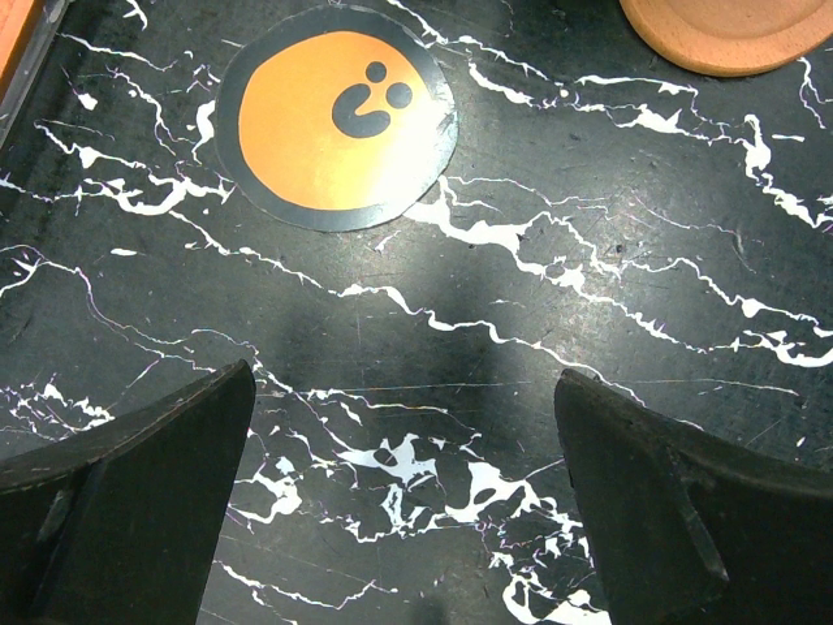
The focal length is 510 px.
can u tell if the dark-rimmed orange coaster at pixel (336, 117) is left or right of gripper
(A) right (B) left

(B) left

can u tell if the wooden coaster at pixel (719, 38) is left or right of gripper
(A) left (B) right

(B) right

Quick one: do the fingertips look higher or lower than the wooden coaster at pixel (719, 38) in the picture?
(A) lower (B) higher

(A) lower

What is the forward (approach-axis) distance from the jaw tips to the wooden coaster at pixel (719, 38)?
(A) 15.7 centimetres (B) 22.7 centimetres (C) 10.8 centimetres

(C) 10.8 centimetres

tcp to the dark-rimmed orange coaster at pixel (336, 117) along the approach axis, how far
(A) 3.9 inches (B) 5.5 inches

(A) 3.9 inches

